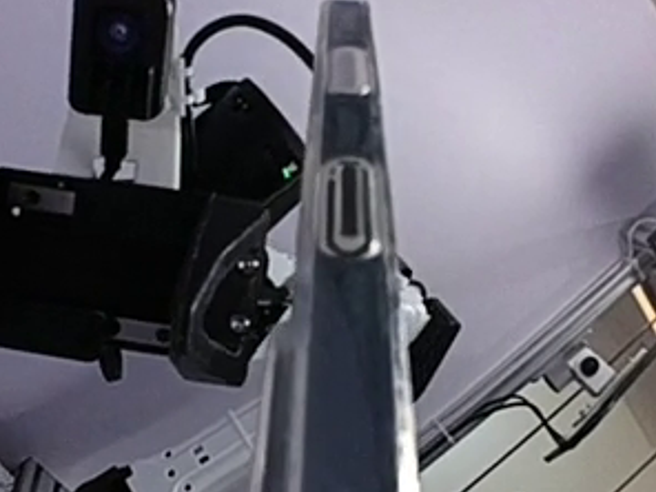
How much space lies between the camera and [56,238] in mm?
269

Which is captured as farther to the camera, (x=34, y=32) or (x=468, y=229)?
(x=468, y=229)

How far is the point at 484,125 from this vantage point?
828 mm

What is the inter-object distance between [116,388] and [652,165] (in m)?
0.694

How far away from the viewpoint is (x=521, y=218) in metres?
0.860

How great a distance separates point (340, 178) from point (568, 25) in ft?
2.713

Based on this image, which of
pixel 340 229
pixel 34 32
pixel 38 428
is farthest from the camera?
pixel 38 428

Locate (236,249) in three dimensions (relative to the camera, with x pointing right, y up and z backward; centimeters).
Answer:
(-2.9, -0.1, -24.1)

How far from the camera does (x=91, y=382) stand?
0.785m

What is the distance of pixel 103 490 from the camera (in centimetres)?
58.4

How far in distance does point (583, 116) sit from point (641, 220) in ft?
0.511

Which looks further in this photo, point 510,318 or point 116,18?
point 510,318

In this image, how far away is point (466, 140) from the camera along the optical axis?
32.56 inches

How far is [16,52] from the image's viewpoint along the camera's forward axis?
2.299ft

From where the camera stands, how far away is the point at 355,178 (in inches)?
3.58

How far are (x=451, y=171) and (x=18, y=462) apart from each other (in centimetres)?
58.3

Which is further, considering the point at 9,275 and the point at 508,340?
the point at 508,340

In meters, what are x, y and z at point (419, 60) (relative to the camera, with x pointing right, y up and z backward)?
(0.099, 0.200, -0.797)

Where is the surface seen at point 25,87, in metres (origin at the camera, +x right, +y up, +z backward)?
(-0.304, 0.160, -0.709)

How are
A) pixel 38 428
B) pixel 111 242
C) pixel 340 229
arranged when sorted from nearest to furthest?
pixel 340 229 → pixel 111 242 → pixel 38 428

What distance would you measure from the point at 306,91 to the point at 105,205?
525mm

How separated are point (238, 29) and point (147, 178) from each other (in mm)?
496

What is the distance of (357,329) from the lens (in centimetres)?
7.0
